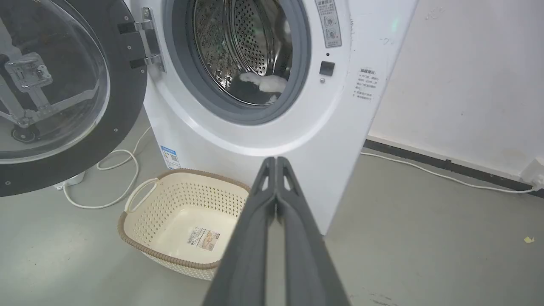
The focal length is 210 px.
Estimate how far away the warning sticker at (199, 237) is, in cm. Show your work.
Physical size ≈ 8.1 cm
Edges: (190, 234), (216, 242)
Size in the image = √((216 - 190)² + (242 - 234)²) = 27 px
Depth = focal length · physical size / size in the image = 210 · 8.1 / 27 = 63.0 cm
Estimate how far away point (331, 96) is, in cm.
37.5
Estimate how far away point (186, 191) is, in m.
0.646
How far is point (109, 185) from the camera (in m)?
0.750
